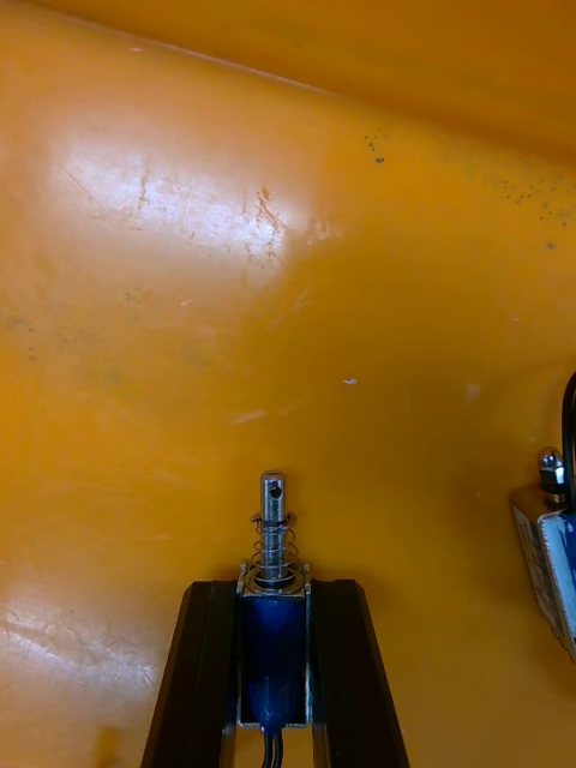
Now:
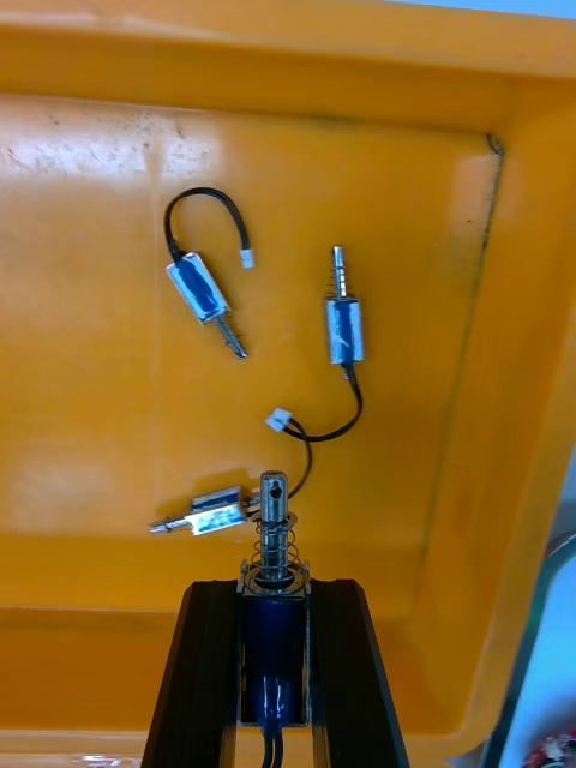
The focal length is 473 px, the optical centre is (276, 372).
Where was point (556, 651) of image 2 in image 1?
out of view
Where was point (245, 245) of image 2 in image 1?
out of view
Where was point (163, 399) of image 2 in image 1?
hidden
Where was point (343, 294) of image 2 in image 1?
out of view
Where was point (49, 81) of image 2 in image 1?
[433, 68]
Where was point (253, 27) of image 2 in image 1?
out of view
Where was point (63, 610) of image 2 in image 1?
out of view
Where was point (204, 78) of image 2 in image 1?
out of view
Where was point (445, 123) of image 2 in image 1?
out of view
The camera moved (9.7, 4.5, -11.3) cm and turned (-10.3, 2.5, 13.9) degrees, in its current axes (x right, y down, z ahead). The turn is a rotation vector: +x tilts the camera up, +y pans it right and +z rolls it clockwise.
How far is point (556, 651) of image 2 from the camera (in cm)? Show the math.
Same point in image 1: out of view, so can't triangulate
Depth ≈ 28.9 cm
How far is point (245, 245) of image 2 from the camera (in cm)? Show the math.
Same point in image 1: out of view, so can't triangulate
Depth ≈ 21.3 cm
